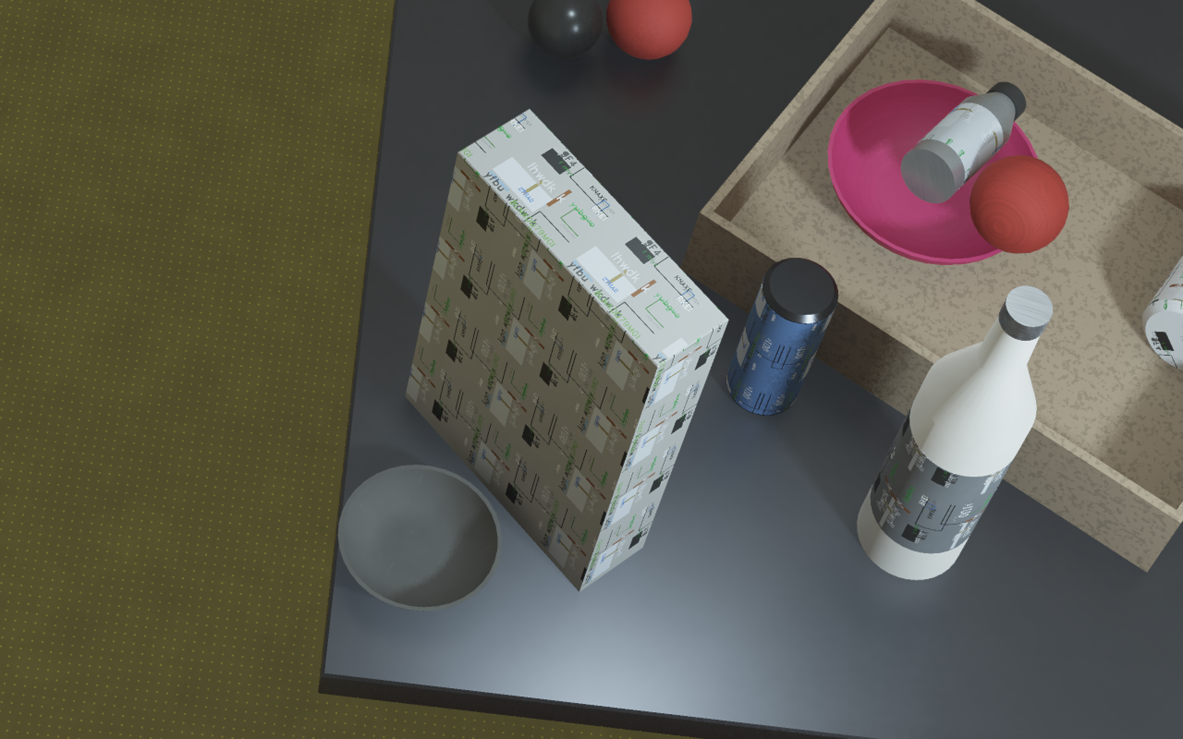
dist the bottle at (x=955, y=445) to the can at (x=782, y=335): 0.17 metres
dist the box at (x=559, y=348) to the spot at pixel (x=116, y=54): 1.60 metres
dist the spot at pixel (x=416, y=514) to the spot at pixel (x=443, y=608): 0.09 metres
